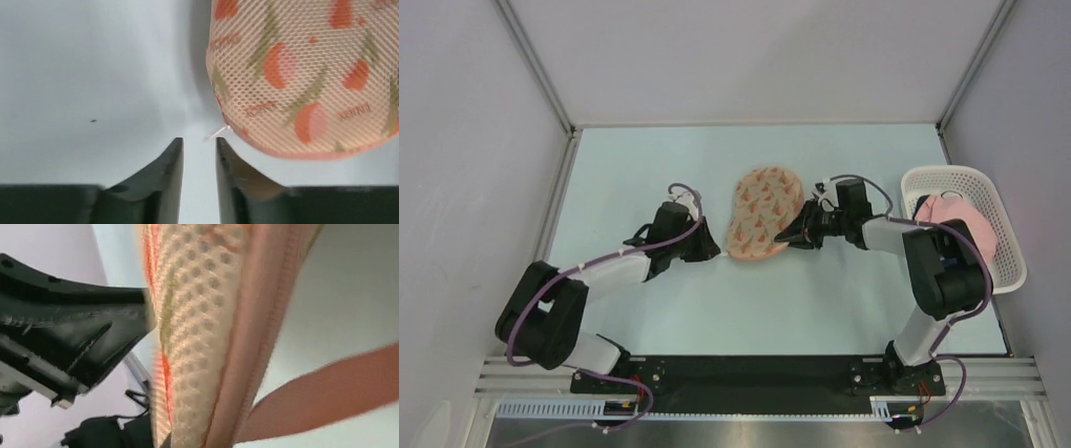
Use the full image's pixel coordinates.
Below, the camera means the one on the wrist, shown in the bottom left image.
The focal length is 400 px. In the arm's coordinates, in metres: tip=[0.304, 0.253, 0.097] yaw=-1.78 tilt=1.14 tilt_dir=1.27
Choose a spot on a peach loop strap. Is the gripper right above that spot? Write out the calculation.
Peach loop strap: pixel (376, 374)
Where the gripper would land: (351, 375)
Error right in the image ≈ 0.006 m
Error up in the image ≈ 0.003 m
Image right, in the arm's axes = (cos(yaw), sin(yaw)) = (cos(-1.78), sin(-1.78)) = (-0.208, -0.978)
Image up, in the arm's axes = (-sin(yaw), cos(yaw)) = (0.978, -0.208)
Move = error right × image right + error up × image up = 0.006 × (-0.208, -0.978) + 0.003 × (0.978, -0.208) = (0.002, -0.006) m
Goal = tip + move = (0.304, 0.253) + (0.002, -0.006) = (0.306, 0.247) m
Length of the move = √(0.002² + (-0.006)²) = 0.006 m
Lined up (within 0.02 m)? 0.006 < 0.02, so yes
